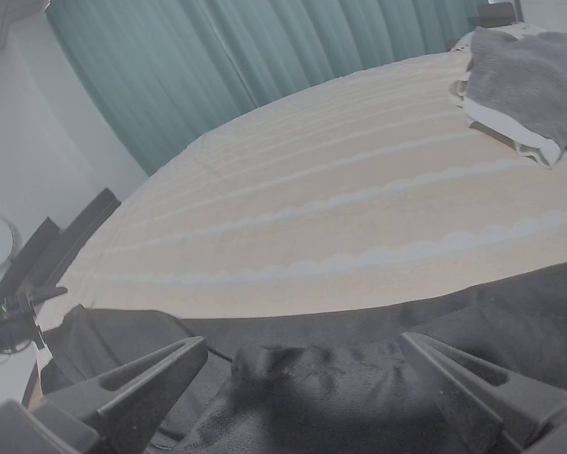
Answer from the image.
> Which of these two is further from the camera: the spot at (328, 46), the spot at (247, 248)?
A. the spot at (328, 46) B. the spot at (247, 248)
A
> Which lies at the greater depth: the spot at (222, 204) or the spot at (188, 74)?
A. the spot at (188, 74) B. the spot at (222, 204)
A
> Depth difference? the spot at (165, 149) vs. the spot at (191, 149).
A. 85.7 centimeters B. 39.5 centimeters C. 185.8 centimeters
A
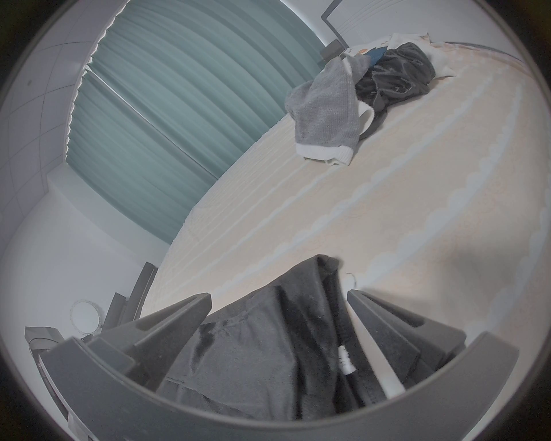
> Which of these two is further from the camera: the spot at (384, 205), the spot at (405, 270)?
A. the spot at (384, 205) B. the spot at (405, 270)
A
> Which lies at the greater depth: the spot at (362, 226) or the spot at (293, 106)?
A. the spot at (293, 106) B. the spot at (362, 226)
A
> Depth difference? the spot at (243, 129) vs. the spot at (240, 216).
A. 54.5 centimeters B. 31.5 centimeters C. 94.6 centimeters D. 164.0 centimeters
C
